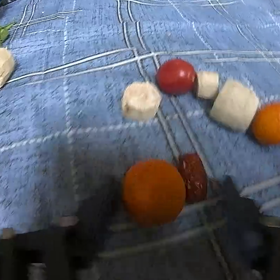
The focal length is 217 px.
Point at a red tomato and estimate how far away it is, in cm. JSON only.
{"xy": [176, 76], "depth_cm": 15.6}
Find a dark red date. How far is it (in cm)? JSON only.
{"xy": [193, 177], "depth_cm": 11.2}
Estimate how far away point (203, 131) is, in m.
0.151
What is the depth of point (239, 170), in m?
0.134
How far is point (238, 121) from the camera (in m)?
0.140
